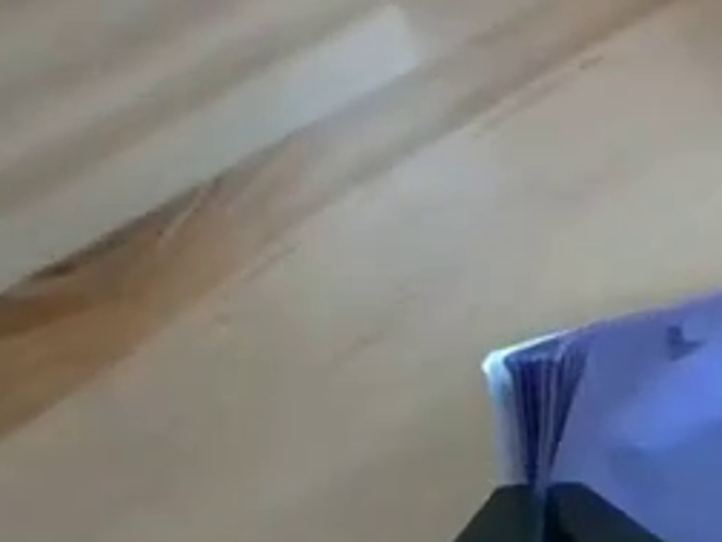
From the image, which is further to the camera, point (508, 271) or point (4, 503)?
point (508, 271)

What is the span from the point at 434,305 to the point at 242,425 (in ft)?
0.109

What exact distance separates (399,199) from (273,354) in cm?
2.9

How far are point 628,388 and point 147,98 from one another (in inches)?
3.27

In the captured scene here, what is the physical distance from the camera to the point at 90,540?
0.409 ft

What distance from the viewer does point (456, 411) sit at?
0.459 ft

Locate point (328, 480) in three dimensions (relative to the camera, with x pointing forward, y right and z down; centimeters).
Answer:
(13.4, -0.5, 3.0)

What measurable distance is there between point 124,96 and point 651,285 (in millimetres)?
85

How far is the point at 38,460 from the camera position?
12.3 centimetres

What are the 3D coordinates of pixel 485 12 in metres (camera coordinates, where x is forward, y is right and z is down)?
(0.143, 0.019, -0.038)

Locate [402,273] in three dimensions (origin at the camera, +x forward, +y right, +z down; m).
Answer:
(0.138, 0.006, 0.001)

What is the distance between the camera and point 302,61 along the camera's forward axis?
0.442 feet

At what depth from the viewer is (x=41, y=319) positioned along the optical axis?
12.4 cm

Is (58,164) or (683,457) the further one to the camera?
(683,457)

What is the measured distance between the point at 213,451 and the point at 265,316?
20 millimetres

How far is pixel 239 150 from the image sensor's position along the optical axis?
0.132m

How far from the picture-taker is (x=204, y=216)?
13.0 cm

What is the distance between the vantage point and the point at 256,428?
0.431ft

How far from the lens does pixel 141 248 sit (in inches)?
5.03

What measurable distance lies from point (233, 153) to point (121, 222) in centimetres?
1.7
